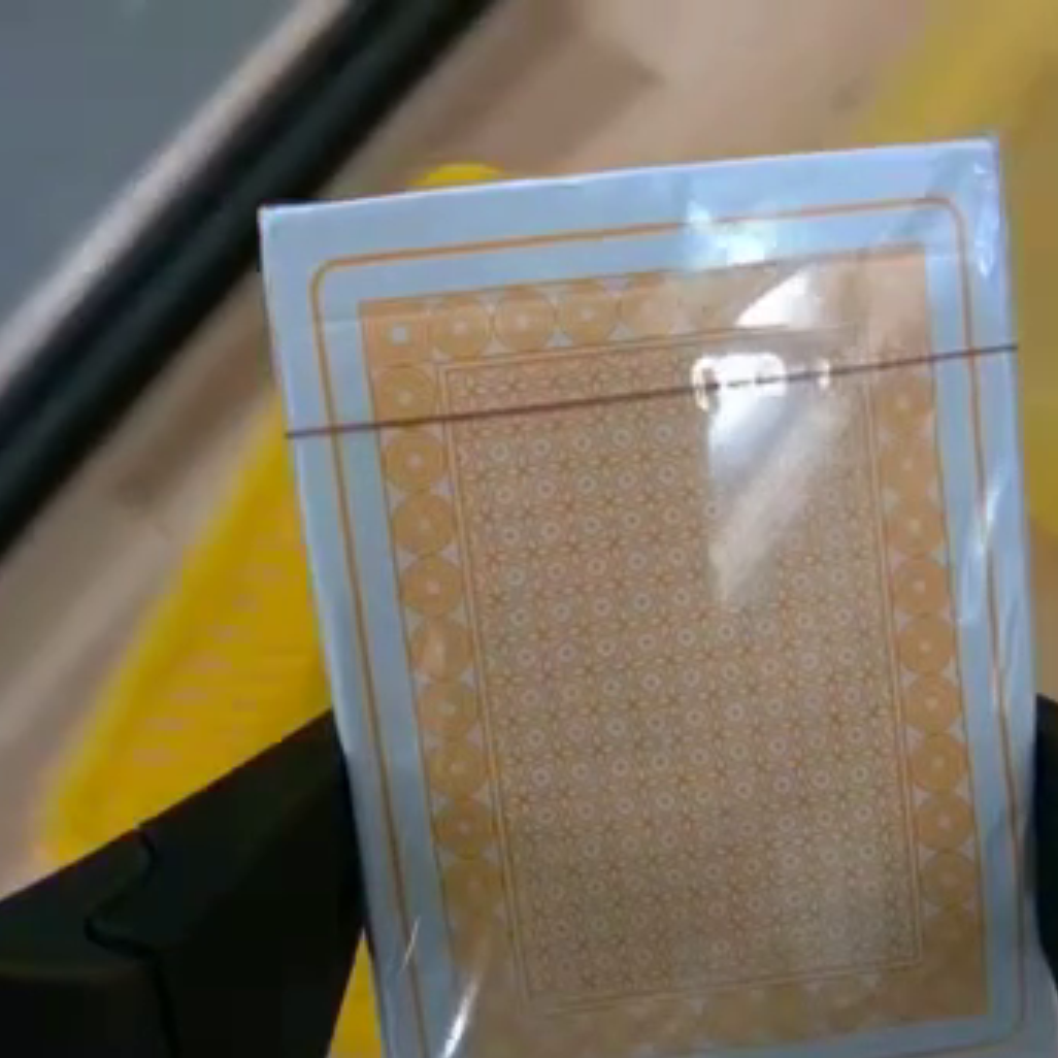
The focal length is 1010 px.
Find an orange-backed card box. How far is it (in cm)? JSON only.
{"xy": [672, 620], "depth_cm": 8.5}
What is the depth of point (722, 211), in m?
0.082
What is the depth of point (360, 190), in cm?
25.8
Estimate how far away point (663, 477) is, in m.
0.084
